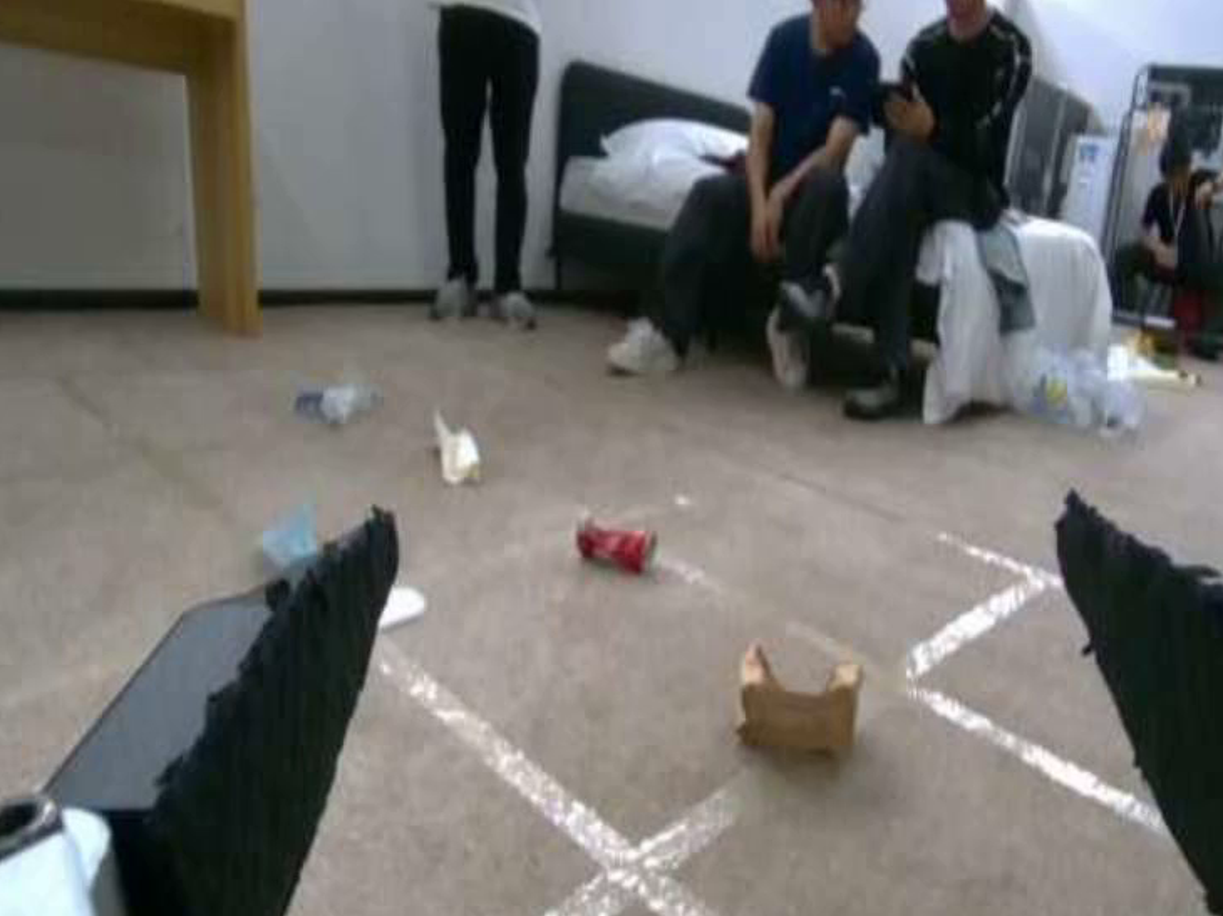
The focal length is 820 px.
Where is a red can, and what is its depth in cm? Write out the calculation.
Location: (615, 545)
Opposite edges: (573, 539), (654, 555)
Apparent span = sqrt((654 - 573)^2 + (555 - 539)^2) = 83 px
Physical span ≈ 14.0 cm
Distance from the camera = focal length * physical span / apparent span = 820 * 14.0 / 83 = 138.3 cm
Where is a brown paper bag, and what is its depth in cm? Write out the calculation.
Location: (799, 704)
Opposite edges: (740, 694), (856, 712)
Apparent span = sqrt((856 - 740)^2 + (712 - 694)^2) = 117 px
Physical span ≈ 13.6 cm
Distance from the camera = focal length * physical span / apparent span = 820 * 13.6 / 117 = 95.3 cm
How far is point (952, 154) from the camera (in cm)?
273.0
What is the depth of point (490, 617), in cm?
118.6
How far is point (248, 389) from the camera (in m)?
2.018
